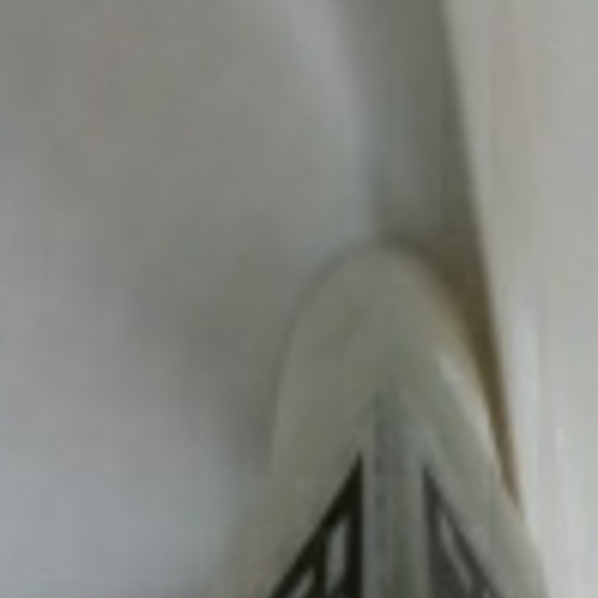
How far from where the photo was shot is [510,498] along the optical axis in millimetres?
127

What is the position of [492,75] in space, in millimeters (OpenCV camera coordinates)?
(24, -16, 119)

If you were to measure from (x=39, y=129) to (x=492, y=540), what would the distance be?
80 mm

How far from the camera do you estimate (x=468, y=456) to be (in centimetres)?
11.7

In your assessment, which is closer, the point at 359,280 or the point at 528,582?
the point at 528,582

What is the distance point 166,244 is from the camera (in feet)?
0.498

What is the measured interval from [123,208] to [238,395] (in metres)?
0.024

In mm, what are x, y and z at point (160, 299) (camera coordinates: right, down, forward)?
(-22, 0, 154)

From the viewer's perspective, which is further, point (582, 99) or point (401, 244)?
point (401, 244)

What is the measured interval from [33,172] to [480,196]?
0.070 m

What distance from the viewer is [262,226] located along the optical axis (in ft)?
0.493

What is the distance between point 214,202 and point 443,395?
46 millimetres

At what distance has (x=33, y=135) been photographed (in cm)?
15.1

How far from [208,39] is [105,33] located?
0.049 feet

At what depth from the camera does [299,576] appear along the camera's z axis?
0.320 ft

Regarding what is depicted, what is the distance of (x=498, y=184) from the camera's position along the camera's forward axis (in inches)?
4.76

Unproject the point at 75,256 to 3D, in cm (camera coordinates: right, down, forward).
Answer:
(-3.4, -0.3, 15.3)

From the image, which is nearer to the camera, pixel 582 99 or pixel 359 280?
pixel 582 99

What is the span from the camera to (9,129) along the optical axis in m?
0.151

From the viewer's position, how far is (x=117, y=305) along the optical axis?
0.506 ft
